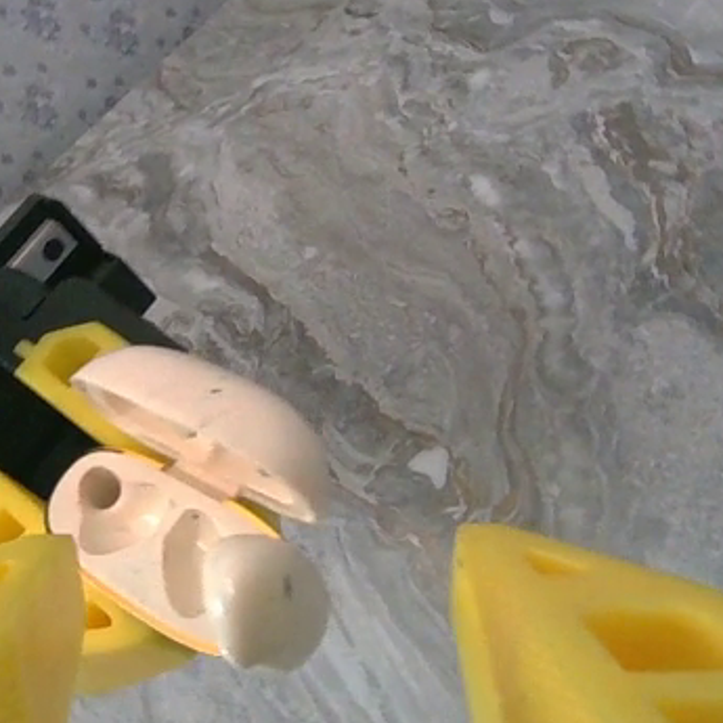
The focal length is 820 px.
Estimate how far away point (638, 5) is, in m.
0.53
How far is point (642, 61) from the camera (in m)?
0.49
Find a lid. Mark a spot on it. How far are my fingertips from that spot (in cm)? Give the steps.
Where the fingertips would meet: pixel (268, 567), depth ≈ 9.4 cm
Lid: pixel (229, 434), depth ≈ 12.7 cm
Forward = object depth - fingertip depth = 12.7 - 9.4 = 3.3 cm
Right of the fingertips ≈ -0.6 cm
Down from the fingertips ≈ -0.8 cm
Total distance = √(forward² + right² + down²) = √(3.3² + (-0.6)² + (-0.8)²) = 3.4 cm
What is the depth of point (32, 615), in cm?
7.7
